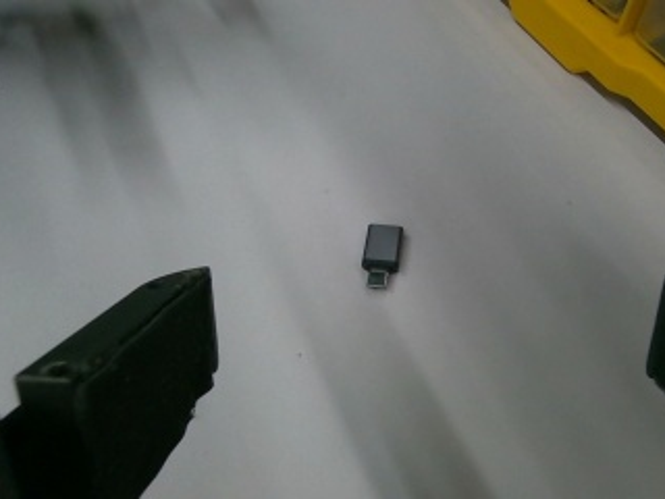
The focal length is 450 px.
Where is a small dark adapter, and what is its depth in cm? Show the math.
Location: (381, 254)
Edges: (378, 288), (384, 224)
Size in pixels = √((384 − 378)² + (288 − 224)²) = 64 px
True size ≈ 2.6 cm
Depth = focal length × true size ÷ size in pixels = 450 × 2.6 ÷ 64 = 18.3 cm
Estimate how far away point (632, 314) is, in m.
0.170
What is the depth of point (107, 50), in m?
0.261
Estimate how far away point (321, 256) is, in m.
0.190
